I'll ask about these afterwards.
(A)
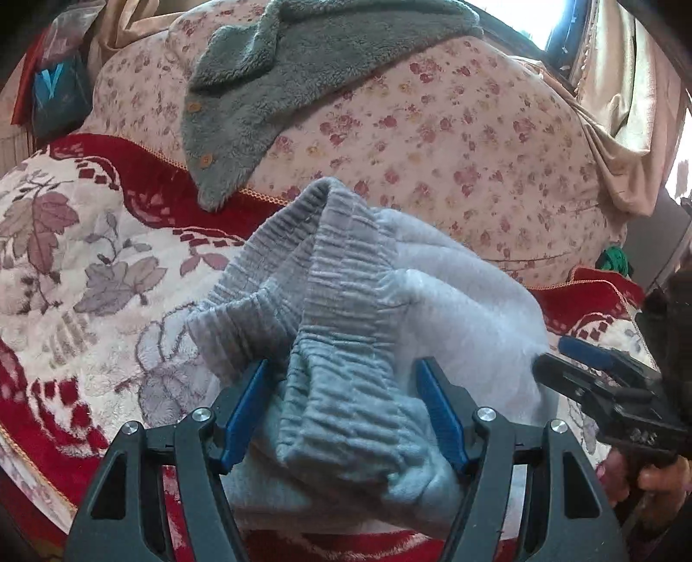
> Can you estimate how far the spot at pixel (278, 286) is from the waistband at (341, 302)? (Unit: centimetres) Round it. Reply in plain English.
The vector from the waistband at (341, 302) to the spot at pixel (278, 286) has a length of 3 cm.
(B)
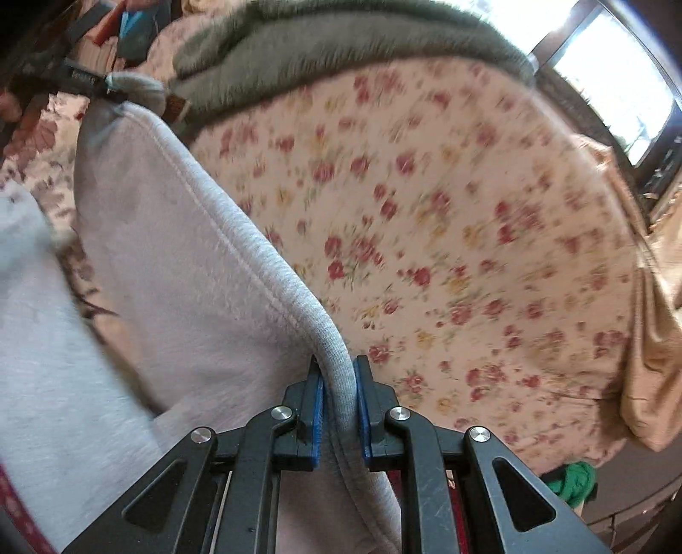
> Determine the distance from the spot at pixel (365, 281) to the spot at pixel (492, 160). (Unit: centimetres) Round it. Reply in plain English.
The distance separating the spot at pixel (365, 281) and the spot at pixel (492, 160) is roughly 23 cm.
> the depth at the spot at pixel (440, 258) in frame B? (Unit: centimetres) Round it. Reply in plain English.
The estimated depth of the spot at pixel (440, 258) in frame B from the camera is 30 cm.
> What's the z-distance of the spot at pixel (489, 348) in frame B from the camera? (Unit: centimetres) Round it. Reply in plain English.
The spot at pixel (489, 348) in frame B lies at roughly 32 cm from the camera.
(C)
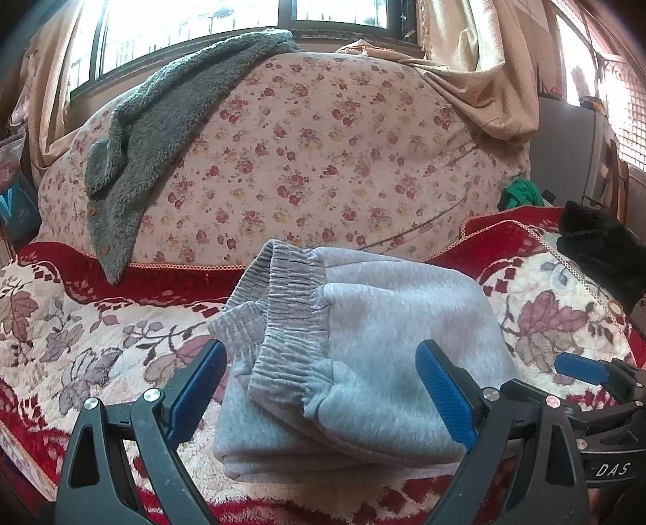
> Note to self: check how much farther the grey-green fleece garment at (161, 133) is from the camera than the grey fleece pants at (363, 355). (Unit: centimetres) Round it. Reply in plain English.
The depth offset of the grey-green fleece garment at (161, 133) relative to the grey fleece pants at (363, 355) is 23 cm.
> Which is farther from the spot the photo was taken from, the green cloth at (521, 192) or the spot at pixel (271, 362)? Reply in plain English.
Between the green cloth at (521, 192) and the spot at pixel (271, 362), the more distant from the lens is the green cloth at (521, 192).
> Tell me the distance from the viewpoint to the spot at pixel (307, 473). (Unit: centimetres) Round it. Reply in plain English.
The depth of the spot at pixel (307, 473) is 14 cm.
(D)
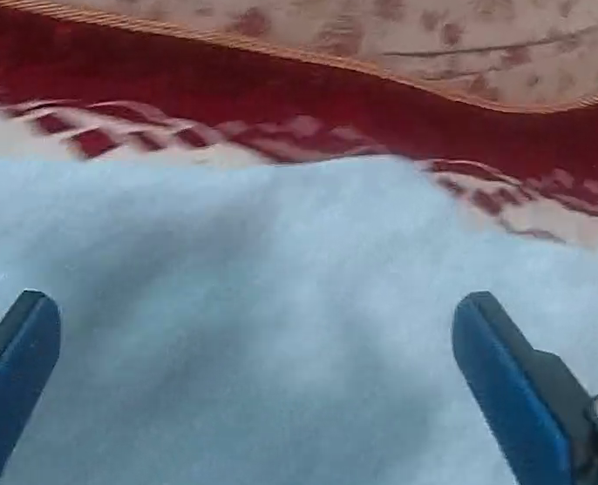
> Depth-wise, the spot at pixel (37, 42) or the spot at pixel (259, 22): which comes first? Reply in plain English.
Comparing the spot at pixel (37, 42) with the spot at pixel (259, 22), the nearer to the camera is the spot at pixel (37, 42).
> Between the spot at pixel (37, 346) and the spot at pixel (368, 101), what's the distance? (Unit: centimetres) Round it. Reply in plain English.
The distance separating the spot at pixel (37, 346) and the spot at pixel (368, 101) is roughly 36 cm.
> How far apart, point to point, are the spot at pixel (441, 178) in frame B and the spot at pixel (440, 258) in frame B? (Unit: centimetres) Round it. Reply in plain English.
The spot at pixel (441, 178) in frame B and the spot at pixel (440, 258) in frame B are 10 cm apart.
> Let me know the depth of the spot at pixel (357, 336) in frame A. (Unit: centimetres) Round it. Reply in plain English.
The distance from the camera to the spot at pixel (357, 336) in frame A is 11 cm.
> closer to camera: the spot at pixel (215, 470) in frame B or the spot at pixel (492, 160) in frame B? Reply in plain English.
Between the spot at pixel (215, 470) in frame B and the spot at pixel (492, 160) in frame B, the one that comes first in depth is the spot at pixel (215, 470) in frame B.
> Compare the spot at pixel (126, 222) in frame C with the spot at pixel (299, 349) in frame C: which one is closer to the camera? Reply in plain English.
Between the spot at pixel (126, 222) in frame C and the spot at pixel (299, 349) in frame C, the one that comes first in depth is the spot at pixel (299, 349) in frame C.
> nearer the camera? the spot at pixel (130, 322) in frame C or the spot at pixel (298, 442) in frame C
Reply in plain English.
The spot at pixel (130, 322) in frame C and the spot at pixel (298, 442) in frame C differ in depth, and the closer of them is the spot at pixel (298, 442) in frame C.
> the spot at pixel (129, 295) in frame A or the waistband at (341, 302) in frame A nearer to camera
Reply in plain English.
The spot at pixel (129, 295) in frame A and the waistband at (341, 302) in frame A differ in depth, and the closer of them is the waistband at (341, 302) in frame A.
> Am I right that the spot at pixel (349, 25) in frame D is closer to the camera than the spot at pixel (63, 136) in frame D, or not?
No
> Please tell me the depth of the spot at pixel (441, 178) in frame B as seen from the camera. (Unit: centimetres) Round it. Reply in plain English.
Looking through the camera, the spot at pixel (441, 178) in frame B is about 28 cm away.
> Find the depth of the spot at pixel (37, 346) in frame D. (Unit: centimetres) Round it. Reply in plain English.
The distance from the camera to the spot at pixel (37, 346) in frame D is 10 cm.
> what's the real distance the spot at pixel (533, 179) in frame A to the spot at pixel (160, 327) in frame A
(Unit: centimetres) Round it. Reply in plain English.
The spot at pixel (533, 179) in frame A and the spot at pixel (160, 327) in frame A sit about 73 cm from each other.
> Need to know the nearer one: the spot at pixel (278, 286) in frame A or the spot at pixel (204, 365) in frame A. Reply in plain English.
Of the two, the spot at pixel (278, 286) in frame A and the spot at pixel (204, 365) in frame A, the one nearest the camera is the spot at pixel (278, 286) in frame A.
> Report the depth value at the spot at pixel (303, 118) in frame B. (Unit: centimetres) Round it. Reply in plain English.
Looking through the camera, the spot at pixel (303, 118) in frame B is about 30 cm away.
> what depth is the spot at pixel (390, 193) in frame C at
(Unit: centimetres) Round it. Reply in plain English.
The photo places the spot at pixel (390, 193) in frame C at a depth of 51 cm.
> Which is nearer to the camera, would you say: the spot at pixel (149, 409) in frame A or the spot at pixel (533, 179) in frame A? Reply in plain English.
Of the spot at pixel (149, 409) in frame A and the spot at pixel (533, 179) in frame A, the lower depth value goes to the spot at pixel (149, 409) in frame A.
